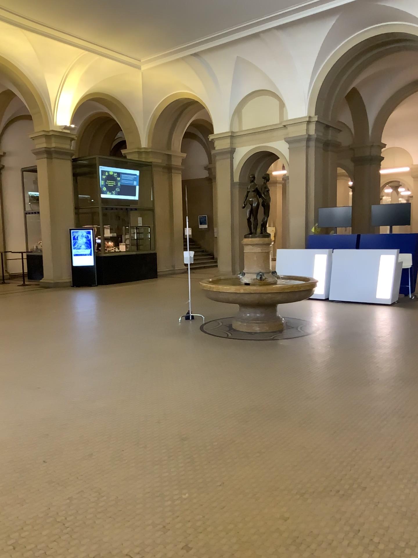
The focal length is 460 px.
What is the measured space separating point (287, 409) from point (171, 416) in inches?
40.1

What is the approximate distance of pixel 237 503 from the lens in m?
2.72

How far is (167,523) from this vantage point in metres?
2.56

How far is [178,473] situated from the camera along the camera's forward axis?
3068mm

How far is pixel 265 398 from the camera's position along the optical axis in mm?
4371

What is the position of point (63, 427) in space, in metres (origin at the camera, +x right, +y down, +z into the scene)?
(-1.20, 1.28, 3.83)

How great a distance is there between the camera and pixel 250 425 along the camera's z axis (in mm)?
3807

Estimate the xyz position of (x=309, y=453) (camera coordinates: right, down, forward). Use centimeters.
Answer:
(72, 128, 329)

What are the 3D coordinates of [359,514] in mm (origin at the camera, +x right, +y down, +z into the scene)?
(845, 1349, 2588)

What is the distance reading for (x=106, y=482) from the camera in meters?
2.98

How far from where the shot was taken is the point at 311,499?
2.74 meters

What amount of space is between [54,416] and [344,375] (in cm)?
292

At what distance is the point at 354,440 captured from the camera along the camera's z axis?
3473 mm

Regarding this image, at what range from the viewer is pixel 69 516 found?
2.63 meters
